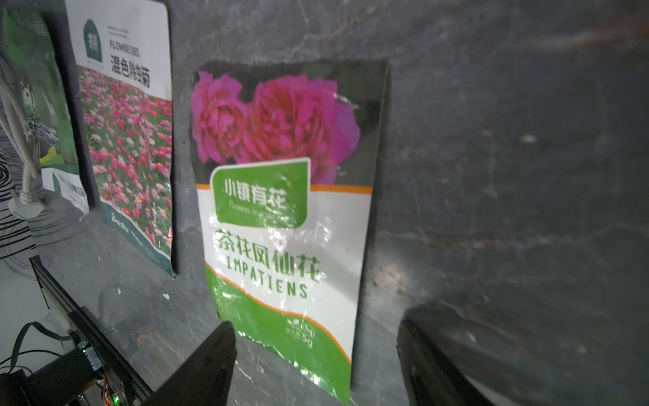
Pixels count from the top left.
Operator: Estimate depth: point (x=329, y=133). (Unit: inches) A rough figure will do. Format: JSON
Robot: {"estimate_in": 3}
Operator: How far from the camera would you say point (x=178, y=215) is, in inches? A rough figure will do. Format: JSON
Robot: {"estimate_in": 6}
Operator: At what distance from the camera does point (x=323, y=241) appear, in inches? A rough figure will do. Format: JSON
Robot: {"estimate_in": 4}
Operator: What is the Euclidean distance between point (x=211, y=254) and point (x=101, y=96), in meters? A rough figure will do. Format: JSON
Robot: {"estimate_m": 0.15}
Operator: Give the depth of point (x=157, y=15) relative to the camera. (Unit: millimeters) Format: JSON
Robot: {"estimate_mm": 119}
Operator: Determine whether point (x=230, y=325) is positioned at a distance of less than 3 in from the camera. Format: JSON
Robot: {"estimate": false}
